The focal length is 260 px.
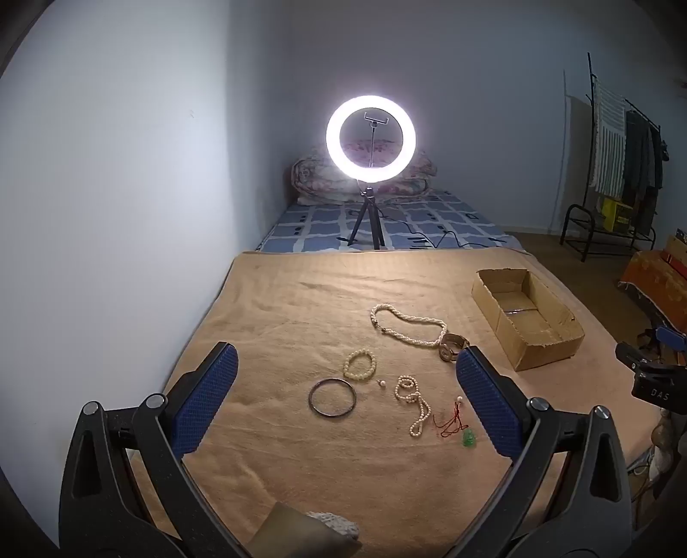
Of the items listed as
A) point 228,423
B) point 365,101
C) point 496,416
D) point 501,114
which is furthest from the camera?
point 501,114

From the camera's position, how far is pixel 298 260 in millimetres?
755

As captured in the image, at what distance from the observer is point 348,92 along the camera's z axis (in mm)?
1446

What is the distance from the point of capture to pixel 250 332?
493mm

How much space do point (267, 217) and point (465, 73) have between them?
1.68m

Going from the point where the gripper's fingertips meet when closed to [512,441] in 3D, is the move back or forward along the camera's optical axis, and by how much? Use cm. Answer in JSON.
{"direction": "back", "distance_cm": 7.4}

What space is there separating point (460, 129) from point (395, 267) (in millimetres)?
1464

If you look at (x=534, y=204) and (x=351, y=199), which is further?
(x=534, y=204)

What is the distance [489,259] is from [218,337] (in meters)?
0.78

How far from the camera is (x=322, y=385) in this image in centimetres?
38.6

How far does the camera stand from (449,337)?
1.483ft

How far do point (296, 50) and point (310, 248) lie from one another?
1.46 m

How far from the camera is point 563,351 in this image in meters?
0.35

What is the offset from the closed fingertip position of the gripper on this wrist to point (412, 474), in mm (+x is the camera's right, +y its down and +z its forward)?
(86, 220, 121)

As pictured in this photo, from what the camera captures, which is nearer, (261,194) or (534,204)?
(261,194)

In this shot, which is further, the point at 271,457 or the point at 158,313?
the point at 158,313

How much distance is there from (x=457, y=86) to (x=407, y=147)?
1286 mm

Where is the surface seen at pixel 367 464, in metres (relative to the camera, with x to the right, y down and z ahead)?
(0.030, 0.245, 0.269)

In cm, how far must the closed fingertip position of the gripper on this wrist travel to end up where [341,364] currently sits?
31.8

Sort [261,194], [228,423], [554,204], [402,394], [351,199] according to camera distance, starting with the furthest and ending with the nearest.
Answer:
1. [554,204]
2. [351,199]
3. [261,194]
4. [402,394]
5. [228,423]

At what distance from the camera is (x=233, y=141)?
67.1 cm

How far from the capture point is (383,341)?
0.47 m

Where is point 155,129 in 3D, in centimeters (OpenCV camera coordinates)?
(-33.8, -25.5, 33.5)

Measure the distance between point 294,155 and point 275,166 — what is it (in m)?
0.42

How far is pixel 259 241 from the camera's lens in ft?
3.12

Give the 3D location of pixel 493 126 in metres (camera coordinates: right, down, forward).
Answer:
(1.101, -1.063, 1.514)

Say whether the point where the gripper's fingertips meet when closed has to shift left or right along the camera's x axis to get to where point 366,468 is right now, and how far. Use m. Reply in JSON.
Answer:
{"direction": "right", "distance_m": 0.029}
